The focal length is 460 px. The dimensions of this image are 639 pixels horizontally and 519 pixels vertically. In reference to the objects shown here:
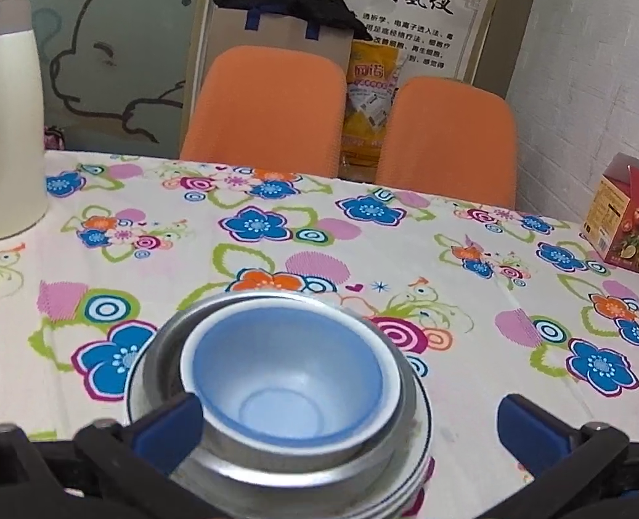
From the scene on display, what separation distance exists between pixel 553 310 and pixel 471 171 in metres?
0.708

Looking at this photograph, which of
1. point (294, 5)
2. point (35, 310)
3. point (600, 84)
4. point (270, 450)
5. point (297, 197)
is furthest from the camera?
point (294, 5)

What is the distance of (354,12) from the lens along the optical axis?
1332 mm

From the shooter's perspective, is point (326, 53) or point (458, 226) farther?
point (326, 53)

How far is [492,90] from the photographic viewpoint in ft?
4.782

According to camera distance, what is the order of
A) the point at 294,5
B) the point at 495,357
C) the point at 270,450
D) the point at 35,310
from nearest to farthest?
the point at 270,450 < the point at 35,310 < the point at 495,357 < the point at 294,5

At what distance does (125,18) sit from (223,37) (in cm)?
46.5

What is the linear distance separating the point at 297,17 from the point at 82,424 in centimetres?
122.5

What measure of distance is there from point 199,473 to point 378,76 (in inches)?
54.12

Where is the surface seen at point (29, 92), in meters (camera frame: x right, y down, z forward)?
(-0.290, -0.168, 0.367)

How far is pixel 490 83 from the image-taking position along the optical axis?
1.453 m

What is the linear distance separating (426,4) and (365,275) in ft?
4.086

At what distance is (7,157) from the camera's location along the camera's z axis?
1.197 ft

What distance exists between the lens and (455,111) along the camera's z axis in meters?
1.066

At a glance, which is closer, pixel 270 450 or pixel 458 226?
pixel 270 450

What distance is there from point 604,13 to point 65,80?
5.720 feet

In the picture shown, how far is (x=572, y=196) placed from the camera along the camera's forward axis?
41.15 inches

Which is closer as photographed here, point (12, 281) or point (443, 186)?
point (12, 281)

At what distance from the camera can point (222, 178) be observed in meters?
0.610

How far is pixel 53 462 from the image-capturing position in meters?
0.079

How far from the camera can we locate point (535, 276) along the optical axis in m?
0.518

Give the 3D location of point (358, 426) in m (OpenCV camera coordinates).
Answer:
(0.018, 0.078, 0.206)

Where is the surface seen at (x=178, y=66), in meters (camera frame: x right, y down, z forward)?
(-0.495, -0.665, 1.438)
